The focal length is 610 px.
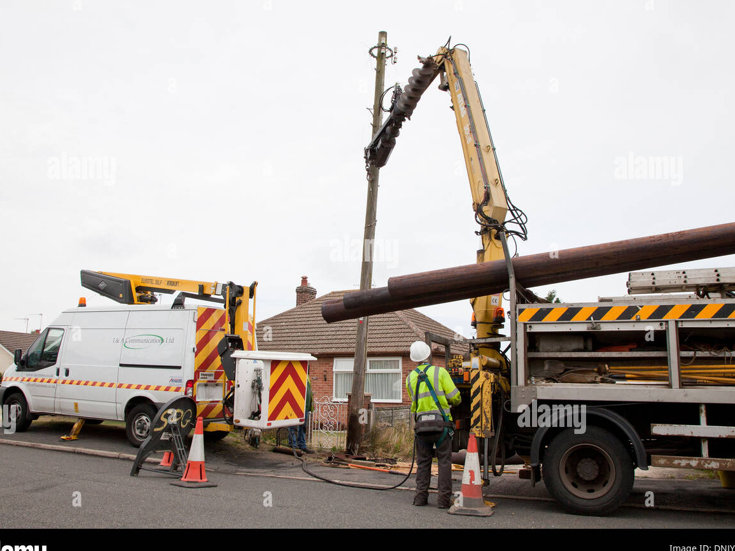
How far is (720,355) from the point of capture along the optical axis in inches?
244

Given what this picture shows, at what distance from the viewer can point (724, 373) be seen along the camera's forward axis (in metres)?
6.09

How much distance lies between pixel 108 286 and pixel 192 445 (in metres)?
5.29

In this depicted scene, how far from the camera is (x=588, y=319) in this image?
6.45 metres

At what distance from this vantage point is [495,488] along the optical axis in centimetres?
815

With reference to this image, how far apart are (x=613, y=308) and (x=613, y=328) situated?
0.21 meters

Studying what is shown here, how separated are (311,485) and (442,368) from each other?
252 centimetres

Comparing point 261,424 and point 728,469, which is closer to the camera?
point 728,469

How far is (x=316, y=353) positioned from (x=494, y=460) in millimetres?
13331

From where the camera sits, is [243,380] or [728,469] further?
[243,380]

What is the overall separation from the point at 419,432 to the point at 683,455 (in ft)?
8.94

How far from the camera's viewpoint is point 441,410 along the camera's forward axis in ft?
22.3

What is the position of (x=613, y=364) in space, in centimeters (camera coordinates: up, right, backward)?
(-97, 268, -666)

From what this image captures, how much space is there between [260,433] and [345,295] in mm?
4326

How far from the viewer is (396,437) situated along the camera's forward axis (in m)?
11.9

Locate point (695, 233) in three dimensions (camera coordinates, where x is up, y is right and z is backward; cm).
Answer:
(45, 350, -655)

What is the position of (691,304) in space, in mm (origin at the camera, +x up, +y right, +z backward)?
(-287, 3204, -6071)

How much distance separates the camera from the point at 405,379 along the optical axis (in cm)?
1842

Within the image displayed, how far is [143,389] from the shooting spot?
1032cm

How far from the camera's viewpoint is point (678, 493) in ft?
25.6
